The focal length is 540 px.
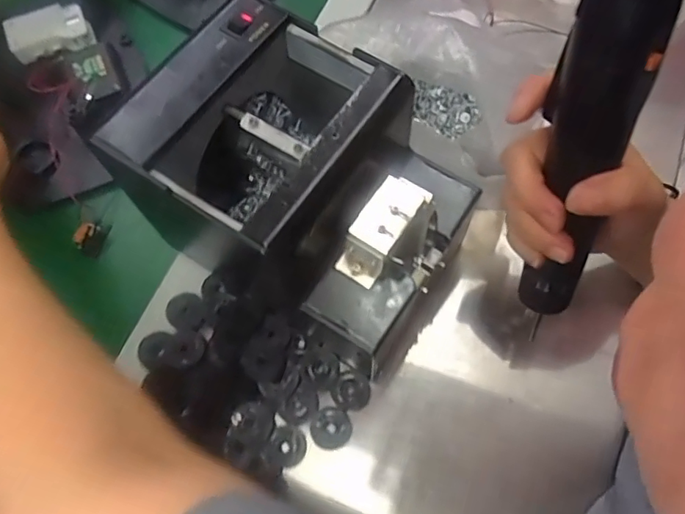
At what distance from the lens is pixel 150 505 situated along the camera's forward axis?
21.2 centimetres

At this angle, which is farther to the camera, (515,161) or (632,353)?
(515,161)

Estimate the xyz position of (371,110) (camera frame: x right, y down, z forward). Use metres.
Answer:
(0.016, -0.078, 0.287)

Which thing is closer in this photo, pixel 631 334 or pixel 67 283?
pixel 631 334

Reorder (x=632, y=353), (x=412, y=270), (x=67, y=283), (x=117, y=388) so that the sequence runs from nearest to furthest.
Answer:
(x=632, y=353)
(x=117, y=388)
(x=412, y=270)
(x=67, y=283)

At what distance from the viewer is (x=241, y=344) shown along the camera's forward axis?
375mm

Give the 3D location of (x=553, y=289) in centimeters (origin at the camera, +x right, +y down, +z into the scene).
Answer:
(12.7, 2.0, 31.7)

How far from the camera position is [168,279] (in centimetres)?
39.7

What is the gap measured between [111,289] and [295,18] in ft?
0.813

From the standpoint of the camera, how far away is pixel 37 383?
0.833 ft

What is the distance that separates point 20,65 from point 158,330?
10.75 inches

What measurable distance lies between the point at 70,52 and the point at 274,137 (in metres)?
0.286

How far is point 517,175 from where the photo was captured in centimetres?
28.2

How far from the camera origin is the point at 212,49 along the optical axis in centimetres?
30.2

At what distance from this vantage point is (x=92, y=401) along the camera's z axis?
0.259 metres

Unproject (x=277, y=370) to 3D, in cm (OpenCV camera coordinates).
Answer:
(-4.3, 7.6, 36.5)

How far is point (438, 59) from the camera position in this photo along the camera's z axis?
31.4 cm

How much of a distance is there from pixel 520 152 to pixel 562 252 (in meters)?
0.058

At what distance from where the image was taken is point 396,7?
95.9cm

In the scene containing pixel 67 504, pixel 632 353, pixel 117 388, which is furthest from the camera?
pixel 117 388

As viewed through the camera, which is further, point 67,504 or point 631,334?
point 67,504

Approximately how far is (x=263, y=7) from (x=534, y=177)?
181 millimetres

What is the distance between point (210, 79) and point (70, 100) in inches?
8.90
